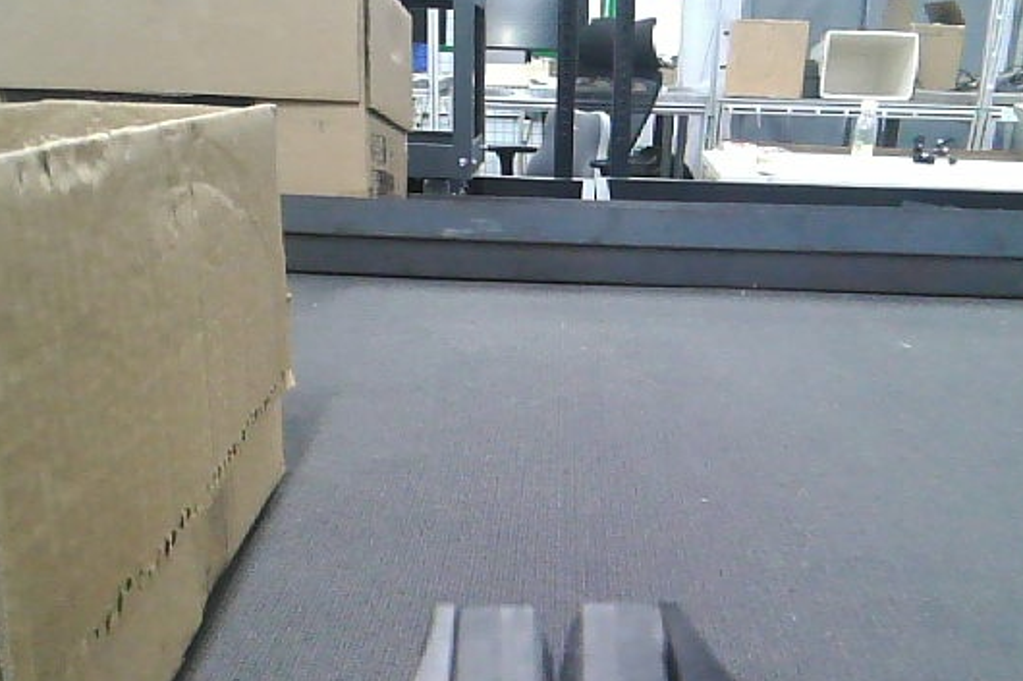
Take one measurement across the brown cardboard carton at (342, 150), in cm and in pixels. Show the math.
Real size ≈ 8.5 cm
Endpoints: (342, 105), (342, 195)
Size in pixels = 195 − 105 = 90 px
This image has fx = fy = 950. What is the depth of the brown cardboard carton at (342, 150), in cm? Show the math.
Distance from the camera = focal length × real size / size in pixels = 950 × 8.5 / 90 = 89.7 cm
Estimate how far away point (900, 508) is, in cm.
51.1
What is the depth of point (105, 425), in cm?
28.5
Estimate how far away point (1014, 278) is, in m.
0.924
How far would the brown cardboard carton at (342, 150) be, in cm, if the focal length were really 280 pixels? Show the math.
Distance from the camera = focal length × real size / size in pixels = 280 × 8.5 / 90 = 26.4 cm
